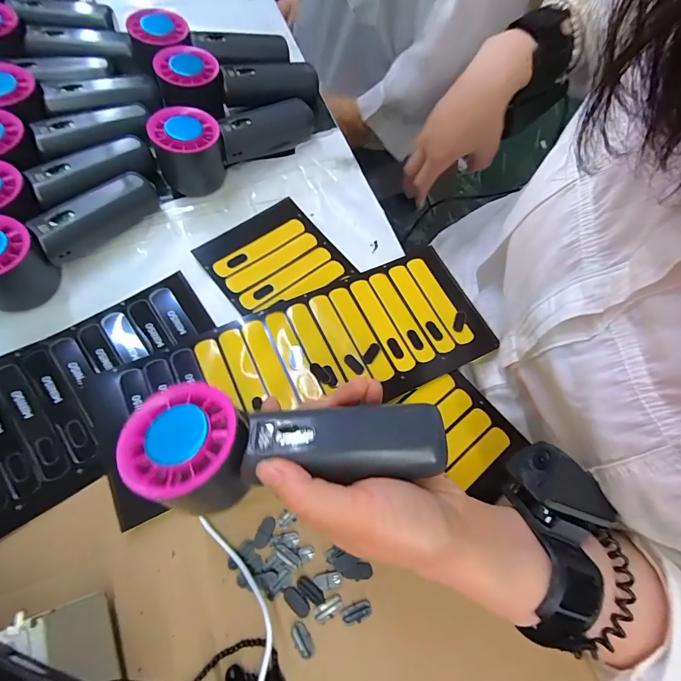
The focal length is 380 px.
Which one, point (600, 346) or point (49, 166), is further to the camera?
point (49, 166)

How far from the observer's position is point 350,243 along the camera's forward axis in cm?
35.6

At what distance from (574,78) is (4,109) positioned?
1.647 feet

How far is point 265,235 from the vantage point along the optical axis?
354 millimetres

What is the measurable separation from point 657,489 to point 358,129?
1.962 ft

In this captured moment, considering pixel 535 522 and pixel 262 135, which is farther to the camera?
pixel 262 135

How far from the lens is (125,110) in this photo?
0.38 m

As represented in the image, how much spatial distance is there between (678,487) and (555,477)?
0.05 metres

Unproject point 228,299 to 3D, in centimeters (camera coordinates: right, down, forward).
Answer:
(-9.3, -3.4, 31.9)

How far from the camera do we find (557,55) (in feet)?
1.04

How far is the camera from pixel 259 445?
0.620 ft

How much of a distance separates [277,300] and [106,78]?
291mm

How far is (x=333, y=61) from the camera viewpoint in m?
0.57

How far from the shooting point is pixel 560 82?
344 mm

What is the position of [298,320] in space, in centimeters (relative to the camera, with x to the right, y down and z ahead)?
(-3.5, -1.6, 31.9)

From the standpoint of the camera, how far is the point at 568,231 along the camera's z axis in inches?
8.74

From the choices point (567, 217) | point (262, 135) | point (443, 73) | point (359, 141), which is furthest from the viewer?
point (359, 141)

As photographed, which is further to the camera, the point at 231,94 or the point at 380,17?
the point at 380,17

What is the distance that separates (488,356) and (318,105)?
316 millimetres

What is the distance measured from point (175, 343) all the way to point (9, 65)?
12.02 inches

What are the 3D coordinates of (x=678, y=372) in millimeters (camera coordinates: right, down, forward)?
(148, 14, 164)

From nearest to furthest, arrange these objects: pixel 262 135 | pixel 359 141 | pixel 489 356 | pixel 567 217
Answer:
pixel 567 217 < pixel 489 356 < pixel 262 135 < pixel 359 141

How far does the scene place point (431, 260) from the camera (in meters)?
0.35
